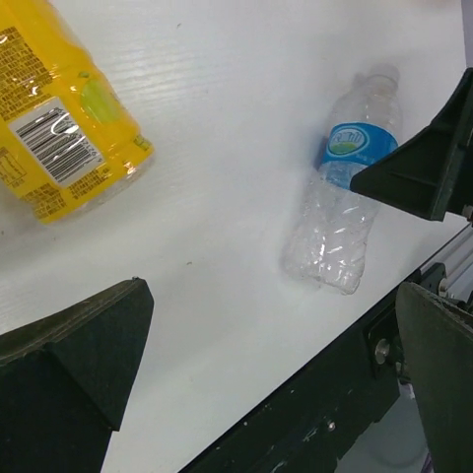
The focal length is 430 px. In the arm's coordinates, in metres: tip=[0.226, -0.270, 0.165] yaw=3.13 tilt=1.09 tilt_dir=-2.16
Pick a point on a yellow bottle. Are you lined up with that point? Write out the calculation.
Yellow bottle: at (20, 108)
Going straight down, the gripper lands at: (94, 258)
Gap right in the picture ≈ -0.055 m
Gap up in the picture ≈ 0.068 m
Picture right, in the arm's axes = (cos(yaw), sin(yaw)) = (cos(3.13), sin(3.13)) = (-1.000, 0.012)
Picture up, in the arm's axes = (-sin(yaw), cos(yaw)) = (-0.012, -1.000)
Move = gap right × picture right + gap up × picture up = -0.055 × (-1.000, 0.012) + 0.068 × (-0.012, -1.000) = (0.054, -0.069) m
Target = tip + move = (0.226, -0.270) + (0.054, -0.069) = (0.280, -0.339) m
Distance to move = √(0.054² + (-0.069)²) = 0.088 m
Lined up (within 0.02 m)? 0.088 ≥ 0.02, so no
